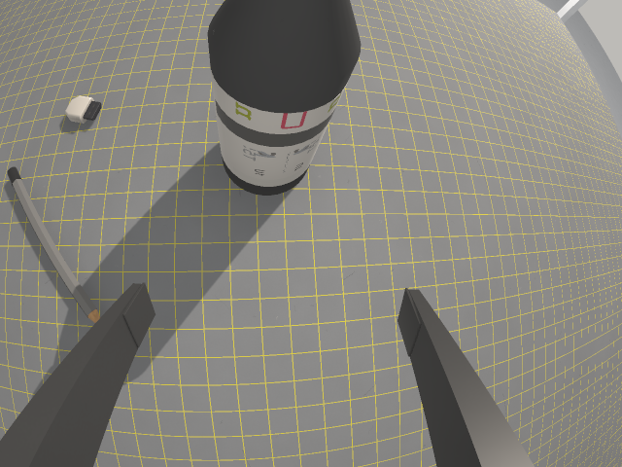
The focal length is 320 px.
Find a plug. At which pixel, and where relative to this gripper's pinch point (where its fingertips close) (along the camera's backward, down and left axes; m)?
(83, 109), offset (-0.076, -0.107, 0.146)

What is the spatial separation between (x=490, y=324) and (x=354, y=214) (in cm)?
13.0

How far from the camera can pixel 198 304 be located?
0.550ft

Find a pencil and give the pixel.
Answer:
[51,248]

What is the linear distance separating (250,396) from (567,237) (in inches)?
12.05

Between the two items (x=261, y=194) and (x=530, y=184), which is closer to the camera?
(x=261, y=194)

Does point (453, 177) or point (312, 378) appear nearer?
point (312, 378)

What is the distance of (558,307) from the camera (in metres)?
0.22

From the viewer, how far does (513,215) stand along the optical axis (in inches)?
8.91

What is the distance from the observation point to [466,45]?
26.9 centimetres

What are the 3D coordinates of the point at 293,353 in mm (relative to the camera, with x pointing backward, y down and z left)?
(-172, 68, 10)

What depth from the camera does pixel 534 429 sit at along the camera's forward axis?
0.618ft

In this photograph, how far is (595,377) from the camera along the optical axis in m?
0.21

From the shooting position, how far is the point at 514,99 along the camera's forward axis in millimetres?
264

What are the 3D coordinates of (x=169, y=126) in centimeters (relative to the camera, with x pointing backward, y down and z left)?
(-18.7, -7.0, 9.3)

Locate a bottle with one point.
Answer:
[278, 85]

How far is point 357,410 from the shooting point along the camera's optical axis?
170mm

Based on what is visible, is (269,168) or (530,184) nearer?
(269,168)

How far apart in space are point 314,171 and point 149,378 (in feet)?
0.53

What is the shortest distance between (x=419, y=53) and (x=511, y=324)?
0.804 ft
